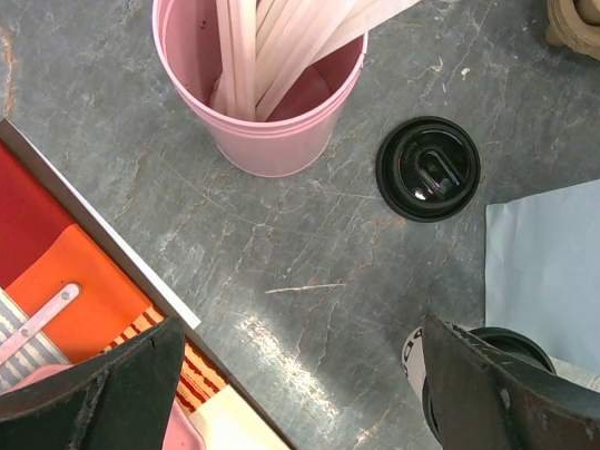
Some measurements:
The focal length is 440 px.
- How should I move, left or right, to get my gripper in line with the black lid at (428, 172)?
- It's right for the black lid at (428, 172).
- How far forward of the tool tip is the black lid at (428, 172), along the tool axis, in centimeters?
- 20.9 cm along the approach axis.
